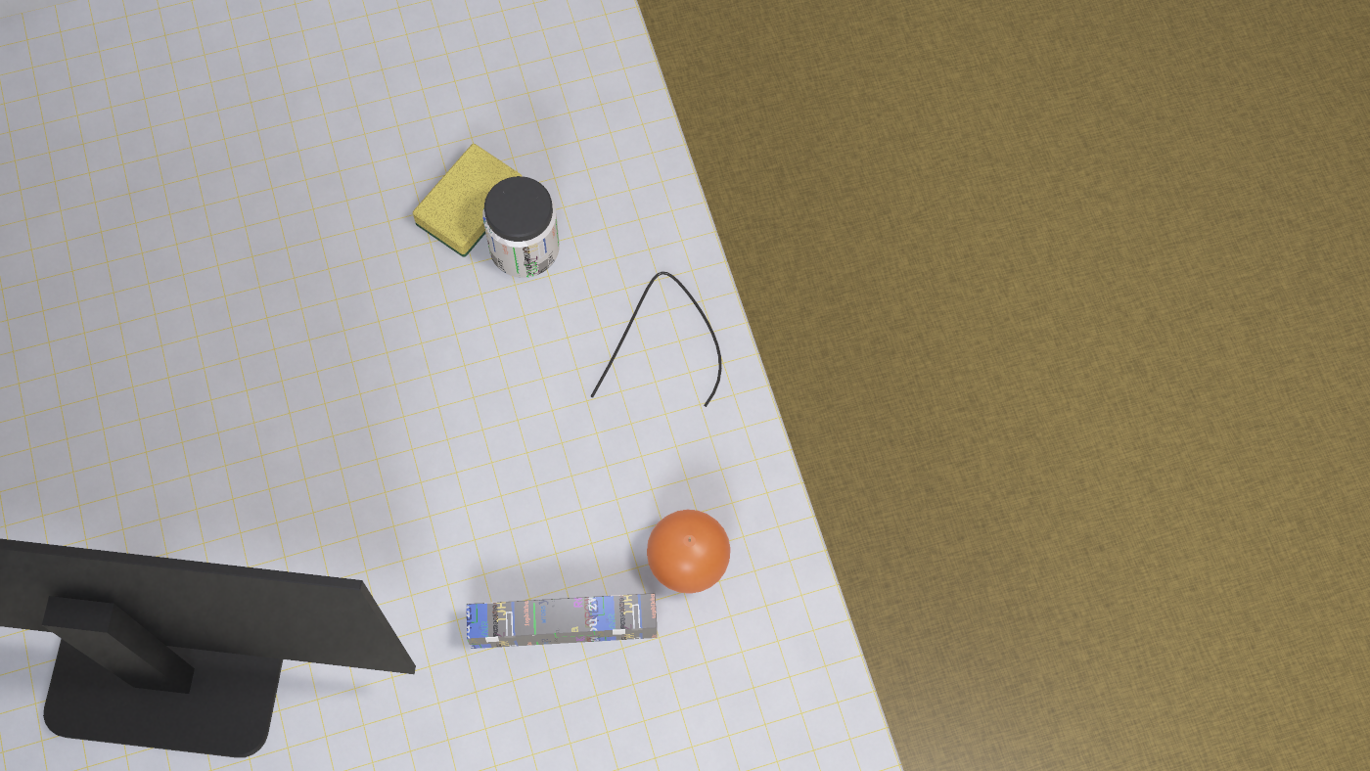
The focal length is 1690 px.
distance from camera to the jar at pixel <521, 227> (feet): 6
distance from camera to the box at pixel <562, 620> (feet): 5
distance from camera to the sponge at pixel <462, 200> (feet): 6
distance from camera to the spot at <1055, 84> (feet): 9
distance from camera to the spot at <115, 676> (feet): 5
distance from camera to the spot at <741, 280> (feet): 9
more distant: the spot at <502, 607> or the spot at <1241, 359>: spot at <1241, 359>
